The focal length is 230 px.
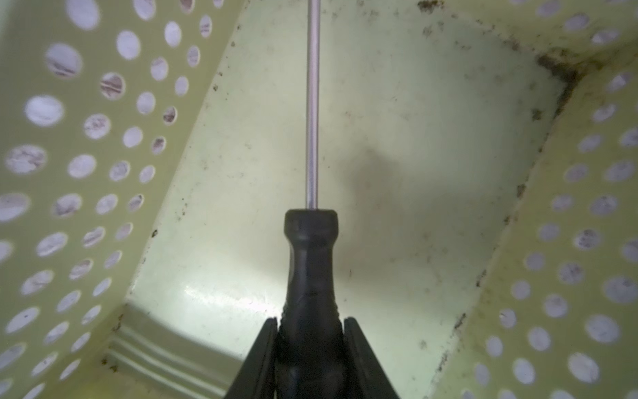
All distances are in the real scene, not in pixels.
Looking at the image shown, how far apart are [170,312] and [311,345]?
0.358ft

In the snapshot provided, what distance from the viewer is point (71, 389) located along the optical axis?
119 mm

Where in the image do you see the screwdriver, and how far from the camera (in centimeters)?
(311,273), 7.8 centimeters

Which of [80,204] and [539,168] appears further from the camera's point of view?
[539,168]

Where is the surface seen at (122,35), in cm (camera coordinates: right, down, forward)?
(-6.8, -5.3, 7.7)

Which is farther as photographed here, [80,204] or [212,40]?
[212,40]

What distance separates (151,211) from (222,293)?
0.060m

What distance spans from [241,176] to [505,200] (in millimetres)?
153

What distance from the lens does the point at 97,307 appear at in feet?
0.381

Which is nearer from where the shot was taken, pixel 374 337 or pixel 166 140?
pixel 166 140

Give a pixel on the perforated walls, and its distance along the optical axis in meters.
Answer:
[76, 174], 0.081 meters

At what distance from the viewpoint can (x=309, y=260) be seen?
79mm

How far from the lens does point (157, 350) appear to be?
0.447ft

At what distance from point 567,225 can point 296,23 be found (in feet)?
0.542

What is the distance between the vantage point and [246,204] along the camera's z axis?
134 mm

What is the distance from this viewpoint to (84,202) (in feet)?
0.287

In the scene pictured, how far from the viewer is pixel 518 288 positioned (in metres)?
0.119

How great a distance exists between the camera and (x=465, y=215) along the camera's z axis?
13.6cm

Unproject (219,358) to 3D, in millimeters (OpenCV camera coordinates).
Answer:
(-60, 90, 137)
